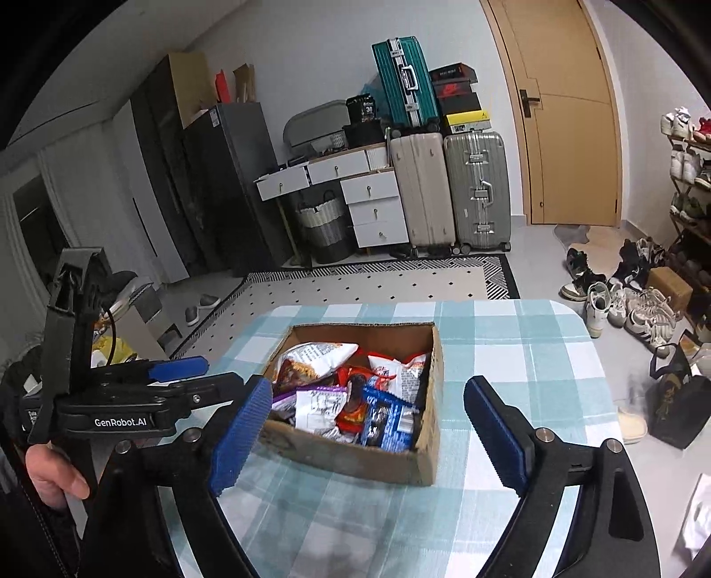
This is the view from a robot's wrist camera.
Input: How far apart are the box near [417, 462] and the spot near [311, 355] in real space, point to point? I need it in metres. Format: JSON
Output: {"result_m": 0.15}
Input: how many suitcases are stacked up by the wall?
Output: there are three suitcases.
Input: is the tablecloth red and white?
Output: no, it's light blue and white.
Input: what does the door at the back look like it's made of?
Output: it looks like it's made of wood.
Input: Which one is closer to the lens, the box near [417, 462] or the point at [265, 135], in this image? Format: JSON
Output: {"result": "box near [417, 462]"}
